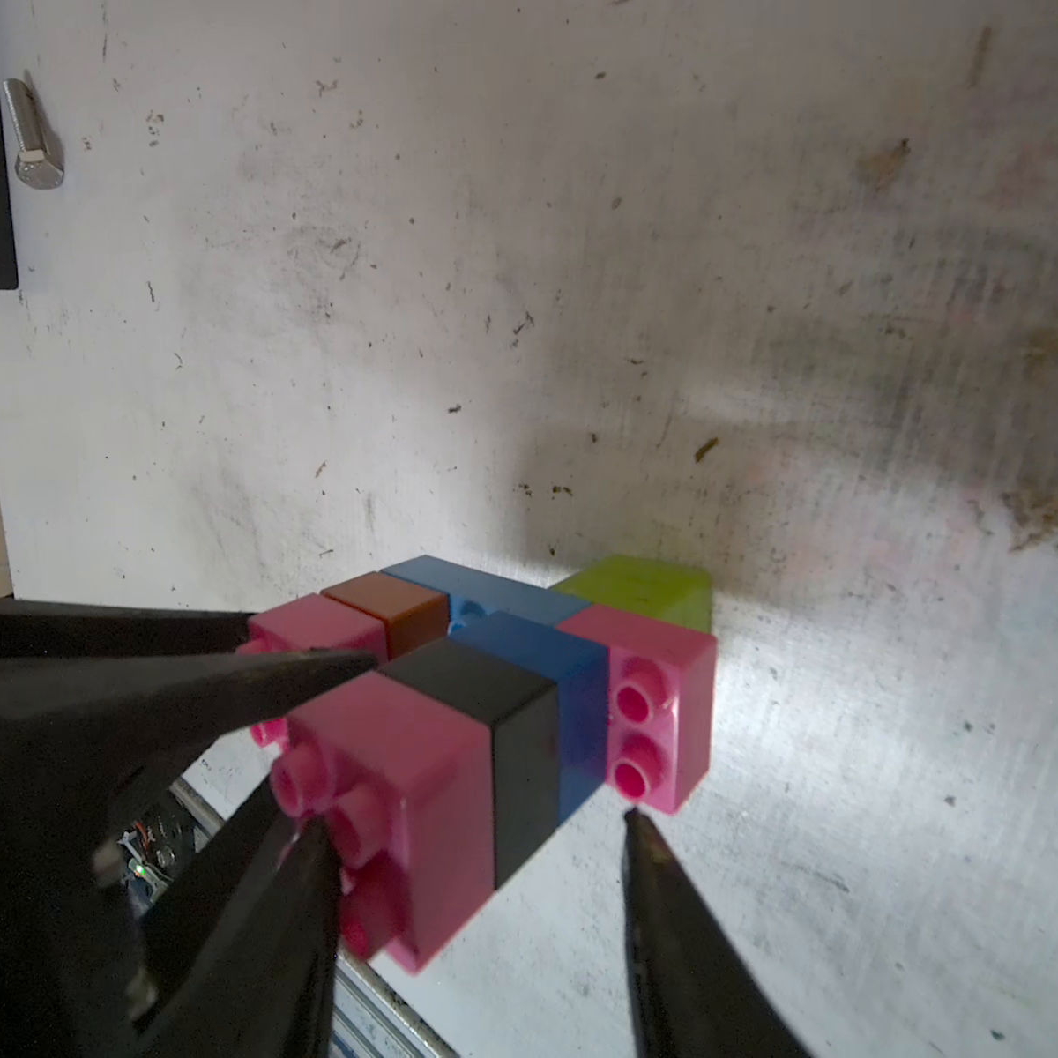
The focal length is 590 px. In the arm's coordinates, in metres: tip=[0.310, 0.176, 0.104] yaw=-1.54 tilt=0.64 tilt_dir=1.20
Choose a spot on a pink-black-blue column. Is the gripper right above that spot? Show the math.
Pink-black-blue column: pixel (476, 750)
Going straight down, the gripper lands at: (503, 838)
Error right in the picture ≈ -0.005 m
Error up in the picture ≈ 0.013 m
Picture right, in the arm's axes = (cos(yaw), sin(yaw)) = (cos(-1.54), sin(-1.54)) = (0.031, -1.000)
Picture up, in the arm's axes = (-sin(yaw), cos(yaw)) = (1.000, 0.031)
Move = error right × picture right + error up × picture up = -0.005 × (0.031, -1.000) + 0.013 × (1.000, 0.031) = (0.013, 0.005) m
Goal = tip + move = (0.310, 0.176) + (0.013, 0.005) = (0.323, 0.181) m
Distance to move = √(0.013² + 0.005²) = 0.014 m
Lined up (within 0.02 m)? 0.014 < 0.02, so yes
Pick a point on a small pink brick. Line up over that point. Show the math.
Small pink brick: pixel (665, 704)
Going straight down, the gripper lands at: (503, 838)
Error right in the picture ≈ 0.013 m
Error up in the picture ≈ 0.008 m
Picture right, in the arm's axes = (cos(yaw), sin(yaw)) = (cos(-1.54), sin(-1.54)) = (0.031, -1.000)
Picture up, in the arm's axes = (-sin(yaw), cos(yaw)) = (1.000, 0.031)
Move = error right × picture right + error up × picture up = 0.013 × (0.031, -1.000) + 0.008 × (1.000, 0.031) = (0.008, -0.013) m
Goal = tip + move = (0.310, 0.176) + (0.008, -0.013) = (0.318, 0.163) m
Distance to move = √(0.008² + (-0.013)²) = 0.015 m
Already lined up (within 0.02 m)? 0.015 < 0.02, so yes
